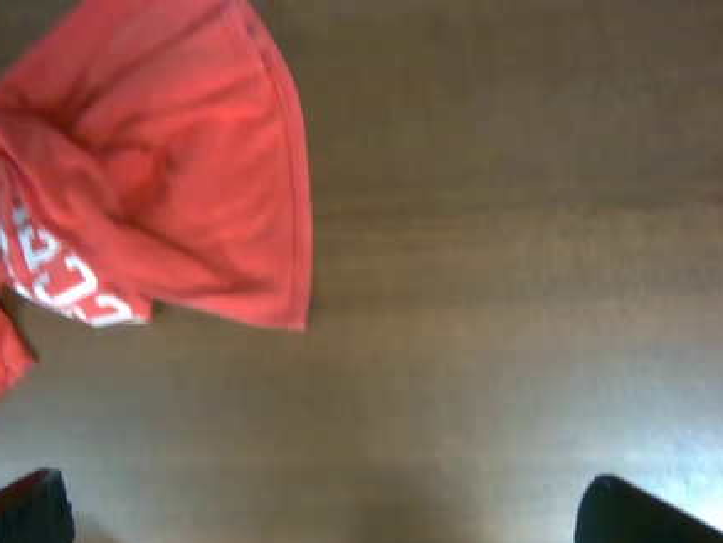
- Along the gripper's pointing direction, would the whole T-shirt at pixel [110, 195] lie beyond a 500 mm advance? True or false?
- False
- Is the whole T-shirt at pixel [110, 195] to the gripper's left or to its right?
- Left
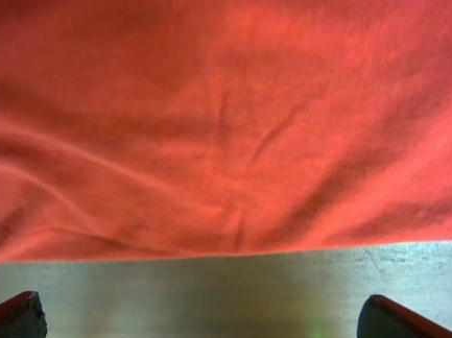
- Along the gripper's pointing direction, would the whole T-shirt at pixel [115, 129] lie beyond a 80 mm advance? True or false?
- True
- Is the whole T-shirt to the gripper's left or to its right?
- Left
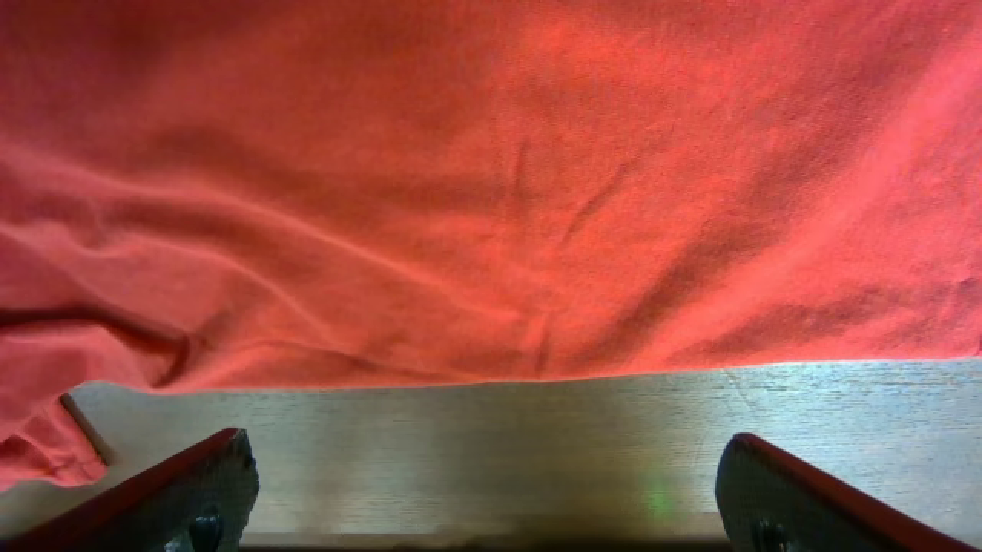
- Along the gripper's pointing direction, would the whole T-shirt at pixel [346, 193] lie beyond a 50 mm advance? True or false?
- True
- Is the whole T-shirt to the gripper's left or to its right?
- Left
